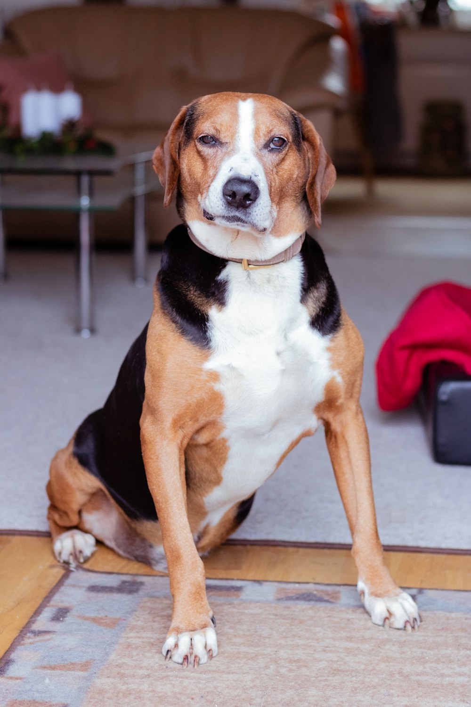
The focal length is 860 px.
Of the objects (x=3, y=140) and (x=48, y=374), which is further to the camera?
(x=3, y=140)

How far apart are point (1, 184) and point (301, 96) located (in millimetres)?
1882

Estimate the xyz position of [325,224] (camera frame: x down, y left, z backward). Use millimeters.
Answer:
(-901, -625, -6004)

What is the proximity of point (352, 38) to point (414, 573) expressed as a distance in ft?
20.2

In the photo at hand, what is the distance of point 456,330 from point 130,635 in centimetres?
136

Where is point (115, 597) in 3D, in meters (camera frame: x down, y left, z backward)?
(0.50, 0.25, -1.77)

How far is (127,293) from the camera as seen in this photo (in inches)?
168

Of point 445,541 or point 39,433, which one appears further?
point 39,433

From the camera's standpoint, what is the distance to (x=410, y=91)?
8484mm

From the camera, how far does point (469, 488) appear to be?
2.33 metres

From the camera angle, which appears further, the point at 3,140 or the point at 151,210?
the point at 151,210

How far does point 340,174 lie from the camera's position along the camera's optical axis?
870cm

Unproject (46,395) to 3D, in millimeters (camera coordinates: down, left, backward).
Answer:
(145, 649, -2967)

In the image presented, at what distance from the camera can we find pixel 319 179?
168 cm

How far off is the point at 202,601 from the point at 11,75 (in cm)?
430

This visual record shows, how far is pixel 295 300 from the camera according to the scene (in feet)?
5.39

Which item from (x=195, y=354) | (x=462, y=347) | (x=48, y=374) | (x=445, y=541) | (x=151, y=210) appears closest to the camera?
(x=195, y=354)

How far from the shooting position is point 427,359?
2.58 m

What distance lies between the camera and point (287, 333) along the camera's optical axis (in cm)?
162

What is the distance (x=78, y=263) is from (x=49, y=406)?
3.18ft

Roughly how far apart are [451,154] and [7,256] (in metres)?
4.93

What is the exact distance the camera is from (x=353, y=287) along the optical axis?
439 centimetres

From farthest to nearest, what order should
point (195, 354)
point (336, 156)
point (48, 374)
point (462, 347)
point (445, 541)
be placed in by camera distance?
point (336, 156) > point (48, 374) > point (462, 347) > point (445, 541) > point (195, 354)
